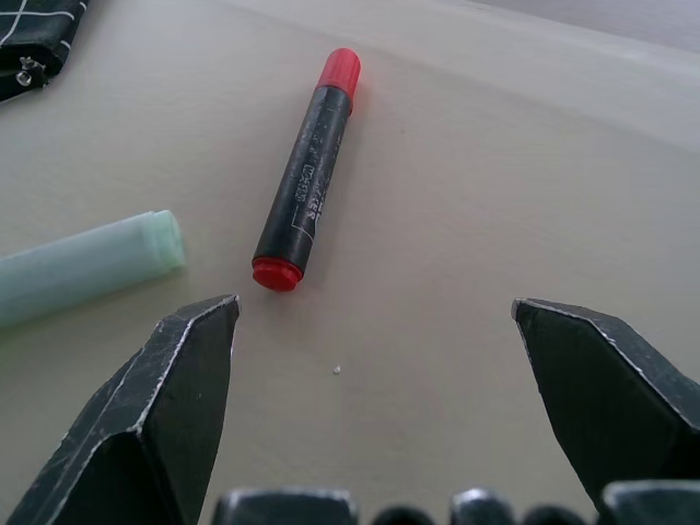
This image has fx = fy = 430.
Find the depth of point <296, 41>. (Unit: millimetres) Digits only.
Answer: 223
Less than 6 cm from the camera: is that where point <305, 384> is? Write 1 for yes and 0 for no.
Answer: 0
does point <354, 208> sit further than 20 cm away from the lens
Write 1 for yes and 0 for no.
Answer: 0
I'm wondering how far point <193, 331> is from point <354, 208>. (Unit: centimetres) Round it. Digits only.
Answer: 10
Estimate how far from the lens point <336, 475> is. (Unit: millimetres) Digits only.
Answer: 114
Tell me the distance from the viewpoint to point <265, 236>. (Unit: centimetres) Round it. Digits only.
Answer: 15
